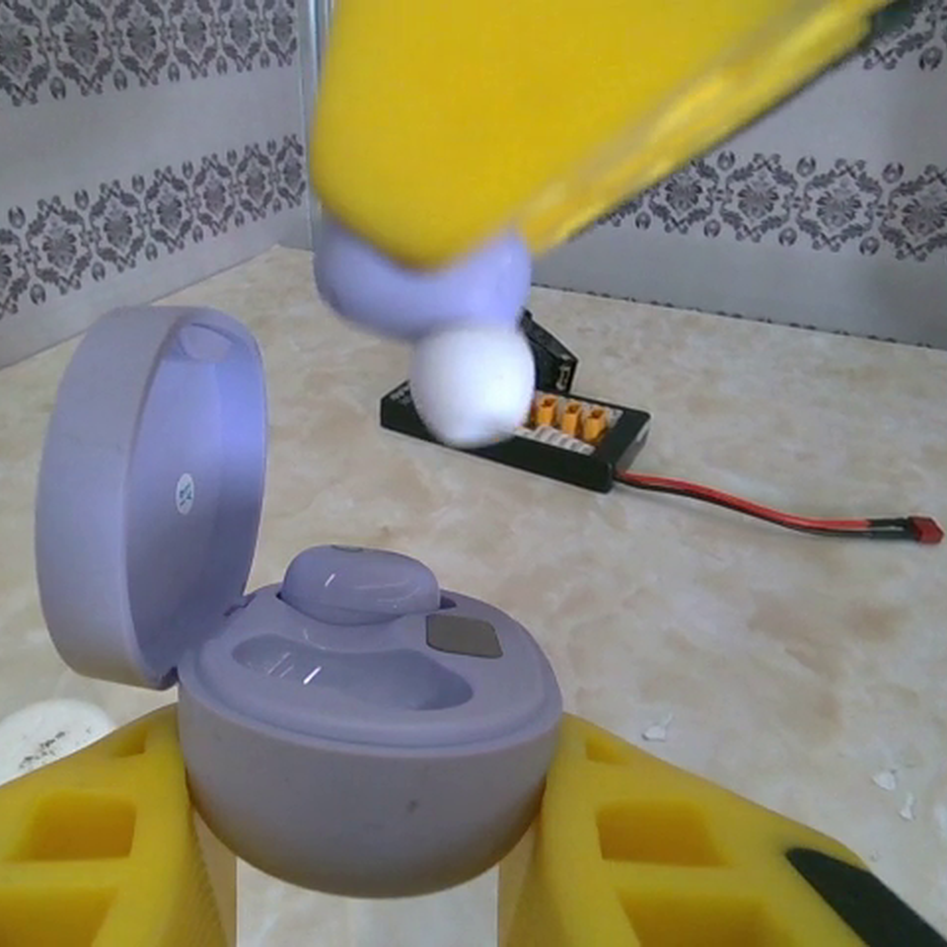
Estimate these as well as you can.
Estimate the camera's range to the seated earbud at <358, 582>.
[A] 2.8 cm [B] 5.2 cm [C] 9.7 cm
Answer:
C
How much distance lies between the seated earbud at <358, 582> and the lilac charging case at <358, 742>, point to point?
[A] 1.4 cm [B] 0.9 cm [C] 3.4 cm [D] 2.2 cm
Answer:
C
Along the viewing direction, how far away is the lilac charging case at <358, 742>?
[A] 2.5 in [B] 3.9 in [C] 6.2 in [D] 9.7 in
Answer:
A
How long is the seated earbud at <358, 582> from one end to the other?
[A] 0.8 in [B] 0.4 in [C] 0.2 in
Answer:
A
